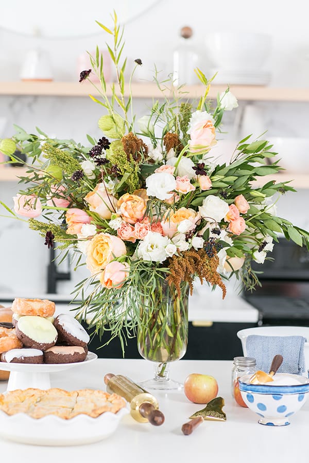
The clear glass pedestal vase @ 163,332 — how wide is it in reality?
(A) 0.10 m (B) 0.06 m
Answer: A
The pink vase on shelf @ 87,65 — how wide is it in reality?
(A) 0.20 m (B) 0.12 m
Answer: B
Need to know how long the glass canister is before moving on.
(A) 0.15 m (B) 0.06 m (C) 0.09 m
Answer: C
